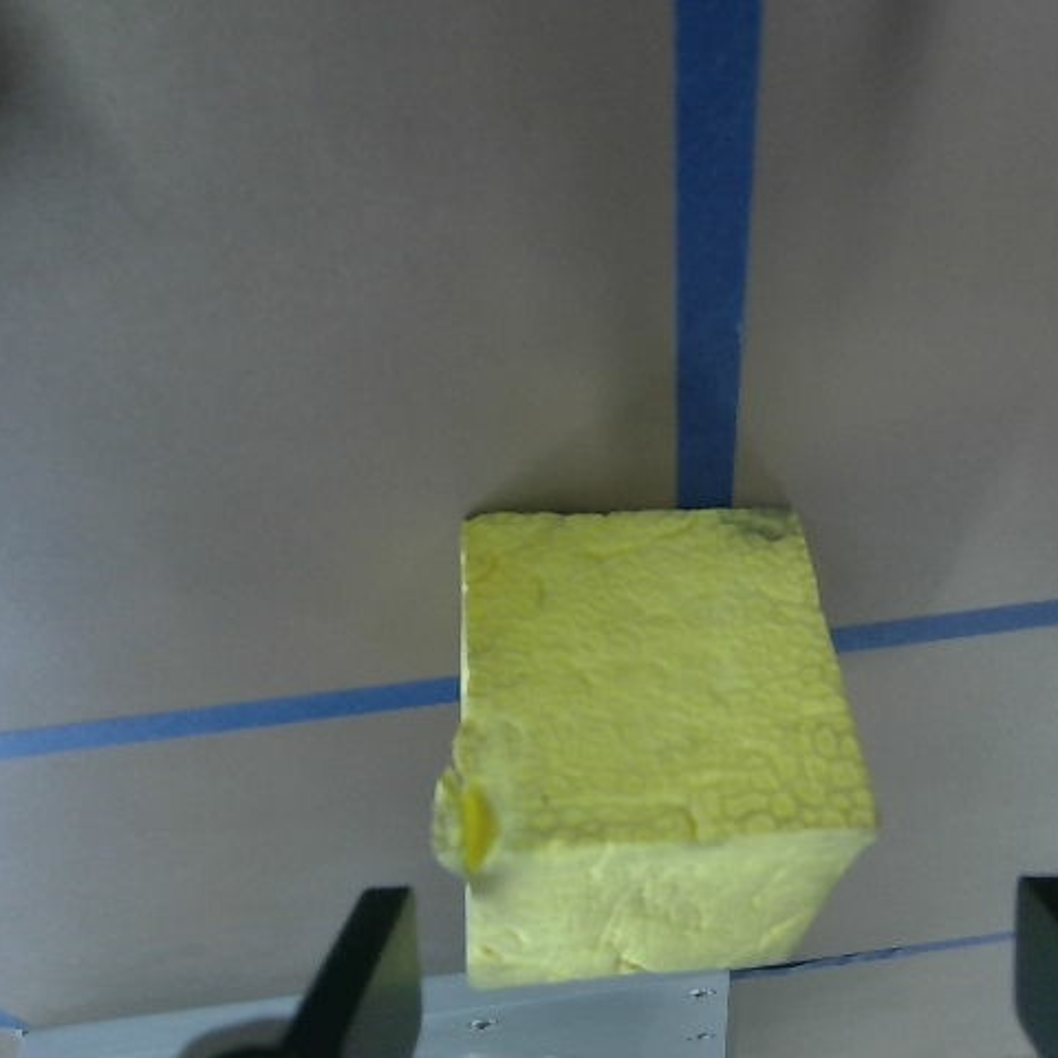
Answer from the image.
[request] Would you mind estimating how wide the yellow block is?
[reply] 58 mm.
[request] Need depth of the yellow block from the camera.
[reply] 139 mm.
